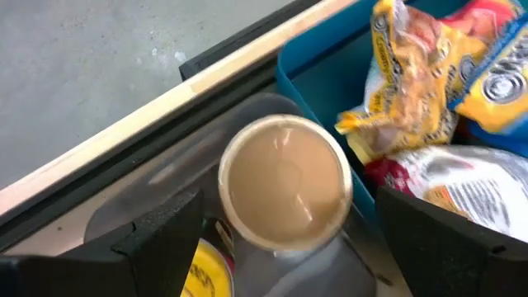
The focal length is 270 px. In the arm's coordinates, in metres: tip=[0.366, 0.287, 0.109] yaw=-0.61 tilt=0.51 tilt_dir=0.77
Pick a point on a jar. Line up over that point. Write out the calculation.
Jar: at (284, 183)
Going straight down, the gripper lands at: (289, 197)
Offset right in the image ~ -0.003 m
Offset up in the image ~ 0.005 m
Image right, in the arm's axes = (cos(yaw), sin(yaw)) = (cos(-0.61), sin(-0.61)) = (0.820, -0.573)
Image up, in the arm's axes = (-sin(yaw), cos(yaw)) = (0.573, 0.820)
Move = offset right * image right + offset up * image up = -0.003 * (0.820, -0.573) + 0.005 * (0.573, 0.820) = (0.000, 0.006) m
Goal = tip + move = (0.366, 0.287) + (0.000, 0.006) = (0.366, 0.293) m
Length of the move = sqrt(0.000**2 + 0.006**2) = 0.006 m
Already lined up (within 0.02 m)? 0.006 < 0.02, so yes
